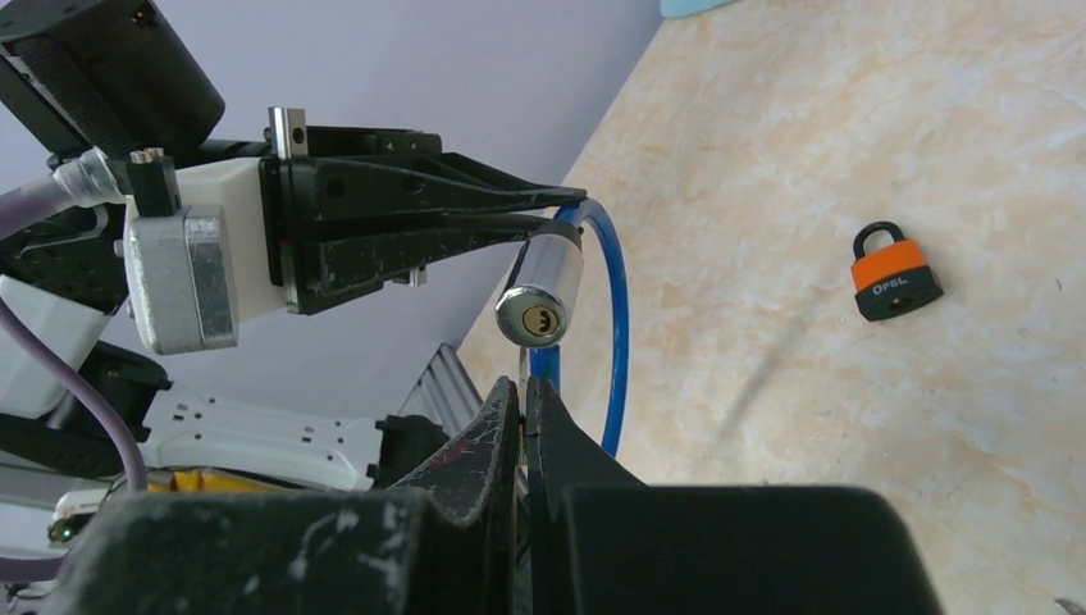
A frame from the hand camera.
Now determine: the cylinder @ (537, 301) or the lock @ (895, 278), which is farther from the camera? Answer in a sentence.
Of the cylinder @ (537, 301) and the lock @ (895, 278), the camera is farther from the lock.
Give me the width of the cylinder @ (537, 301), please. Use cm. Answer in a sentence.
Edge to edge, the cylinder @ (537, 301) spans 2.3 cm.
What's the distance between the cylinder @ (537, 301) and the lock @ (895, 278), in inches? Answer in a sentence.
The distance of the cylinder @ (537, 301) from the lock @ (895, 278) is about 11.0 in.
